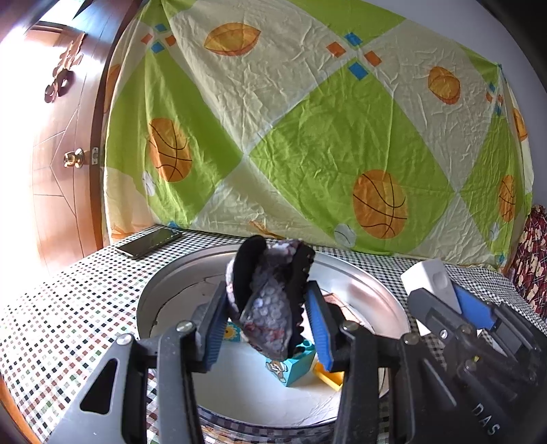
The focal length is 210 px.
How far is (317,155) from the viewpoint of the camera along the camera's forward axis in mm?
405

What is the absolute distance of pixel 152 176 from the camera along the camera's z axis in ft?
1.51

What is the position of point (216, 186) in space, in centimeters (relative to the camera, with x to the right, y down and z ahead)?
(-11.8, -10.8, 46.6)

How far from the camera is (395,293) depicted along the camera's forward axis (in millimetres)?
317

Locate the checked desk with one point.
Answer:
[68,301]

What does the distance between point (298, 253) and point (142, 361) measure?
0.321 feet

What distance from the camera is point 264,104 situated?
0.38 meters

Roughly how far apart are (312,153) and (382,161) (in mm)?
157

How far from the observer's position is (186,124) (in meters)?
0.42

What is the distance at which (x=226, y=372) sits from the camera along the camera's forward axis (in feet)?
0.52

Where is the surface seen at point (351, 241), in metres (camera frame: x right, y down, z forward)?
(0.203, 0.019, 0.479)

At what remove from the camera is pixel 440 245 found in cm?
42.8

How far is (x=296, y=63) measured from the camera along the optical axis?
0.34 metres

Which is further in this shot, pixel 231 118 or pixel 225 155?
pixel 225 155

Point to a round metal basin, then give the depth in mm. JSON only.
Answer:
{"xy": [373, 290], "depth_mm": 233}

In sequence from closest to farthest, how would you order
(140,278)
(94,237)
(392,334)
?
1. (392,334)
2. (140,278)
3. (94,237)

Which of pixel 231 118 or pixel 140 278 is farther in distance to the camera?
pixel 231 118

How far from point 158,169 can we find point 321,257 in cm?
42.3

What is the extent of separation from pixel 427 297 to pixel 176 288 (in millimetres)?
258
